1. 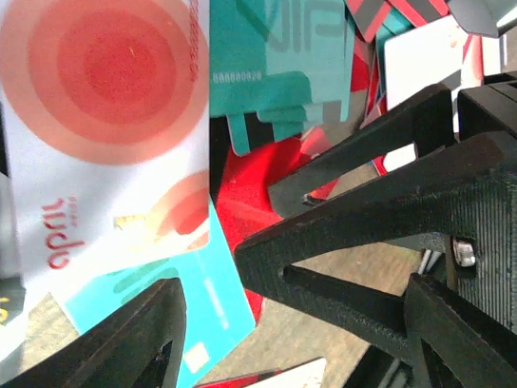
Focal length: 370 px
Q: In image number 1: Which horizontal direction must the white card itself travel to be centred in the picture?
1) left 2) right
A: 2
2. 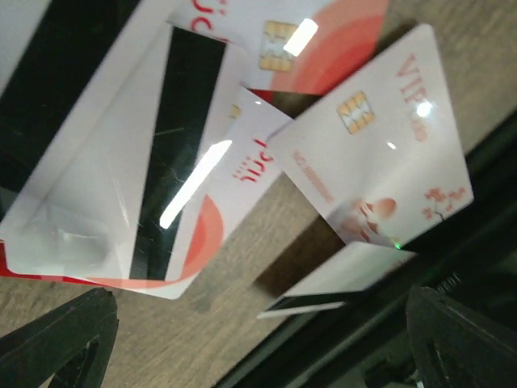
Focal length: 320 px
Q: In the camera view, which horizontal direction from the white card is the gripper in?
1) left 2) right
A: 1
